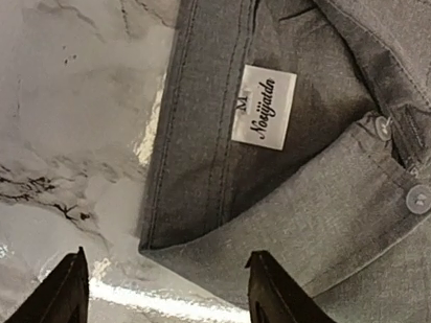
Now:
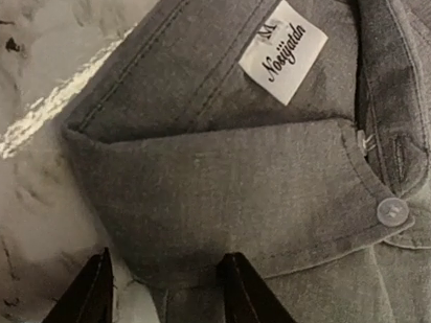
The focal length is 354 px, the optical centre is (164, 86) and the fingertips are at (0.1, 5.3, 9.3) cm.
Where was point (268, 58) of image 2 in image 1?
[253, 121]
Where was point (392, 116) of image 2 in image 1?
[394, 94]
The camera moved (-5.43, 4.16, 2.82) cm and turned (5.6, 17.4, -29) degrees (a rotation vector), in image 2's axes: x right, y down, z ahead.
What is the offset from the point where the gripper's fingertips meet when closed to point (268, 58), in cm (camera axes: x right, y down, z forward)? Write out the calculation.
Match in image 1: (253, 121)
Lens distortion: small
Without the rotation = (253, 121) rotated by (-5.6, -17.4, 29) degrees = (112, 166)
Disparity in x = 112 - 268 = -156 px
Pixels from centre = 112 - 164 = -52 px
Depth = (focal length * move right - pixels from centre * move ahead) / disparity = (354 * (-5.43) - (-52) * 2.82) / (-156) = (-1922.22 - (-146.64)) / (-156) = -1775.58 / (-156) = 11.4 cm
Right of the camera = (x - centre x) * depth / focal length = (268 - 164) * 11.4 / 354 = 3.3 cm
Down from the camera = (y - centre y) * depth / focal length = (58 - 86) * 11.4 / 354 = -0.9 cm
Offset = (right, down, depth) - fingertips = (3.3, -0.9, 11.4) - (0.1, 5.3, 9.3) = (3.2, -6.2, 2.1) cm
Would the fingertips close on that exact spot? no
